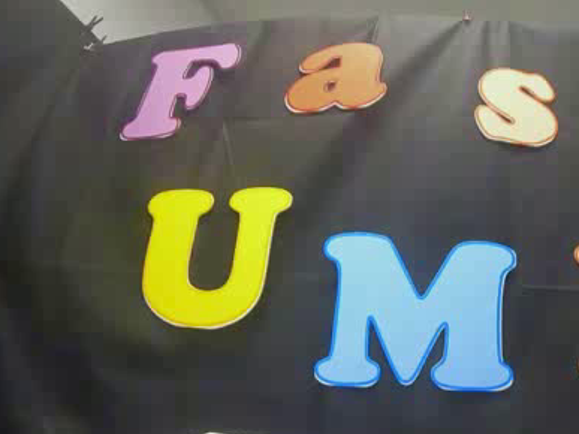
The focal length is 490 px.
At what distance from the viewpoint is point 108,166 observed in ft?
3.782

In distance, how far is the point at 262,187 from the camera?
102.0cm

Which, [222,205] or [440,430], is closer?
[440,430]

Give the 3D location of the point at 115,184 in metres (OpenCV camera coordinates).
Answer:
(-0.421, -0.104, 1.123)

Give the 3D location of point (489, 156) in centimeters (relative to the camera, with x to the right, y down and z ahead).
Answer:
(38.8, -15.0, 92.3)

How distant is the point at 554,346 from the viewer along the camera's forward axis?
725 millimetres

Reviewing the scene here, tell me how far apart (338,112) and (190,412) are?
0.756 meters

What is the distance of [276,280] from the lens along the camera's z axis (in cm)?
92.1

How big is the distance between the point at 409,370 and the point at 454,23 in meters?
0.954

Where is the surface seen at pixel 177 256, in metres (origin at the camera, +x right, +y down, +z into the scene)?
(-0.235, 0.081, 1.001)

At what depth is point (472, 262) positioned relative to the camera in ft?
2.729

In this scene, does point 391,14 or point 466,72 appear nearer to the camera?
point 466,72

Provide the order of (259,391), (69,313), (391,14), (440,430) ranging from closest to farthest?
(440,430) → (259,391) → (69,313) → (391,14)

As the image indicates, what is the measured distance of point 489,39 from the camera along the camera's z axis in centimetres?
107.1

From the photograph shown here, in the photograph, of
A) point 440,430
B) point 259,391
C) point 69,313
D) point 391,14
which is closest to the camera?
point 440,430

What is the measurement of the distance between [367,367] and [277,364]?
166 millimetres

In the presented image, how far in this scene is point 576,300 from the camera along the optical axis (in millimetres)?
748

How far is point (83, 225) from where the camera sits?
109.2cm

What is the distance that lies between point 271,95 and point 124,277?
0.556 m

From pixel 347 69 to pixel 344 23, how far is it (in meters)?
0.210

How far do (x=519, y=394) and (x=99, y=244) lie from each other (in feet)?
3.075

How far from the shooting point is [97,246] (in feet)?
3.471

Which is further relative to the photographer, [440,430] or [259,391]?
[259,391]
